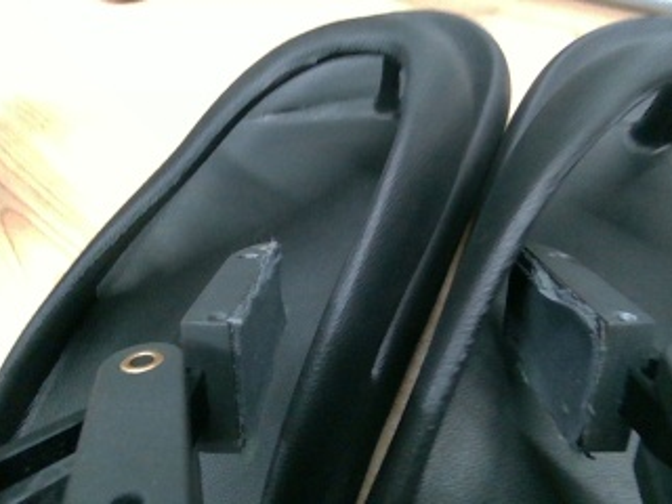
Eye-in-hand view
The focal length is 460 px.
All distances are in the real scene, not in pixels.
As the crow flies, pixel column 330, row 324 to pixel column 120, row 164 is 0.179 metres.
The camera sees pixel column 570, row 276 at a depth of 0.081 metres.
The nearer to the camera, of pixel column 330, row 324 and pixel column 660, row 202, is pixel column 330, row 324.
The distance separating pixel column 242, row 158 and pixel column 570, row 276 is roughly 0.130 metres.
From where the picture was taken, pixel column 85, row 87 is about 0.258 metres away.
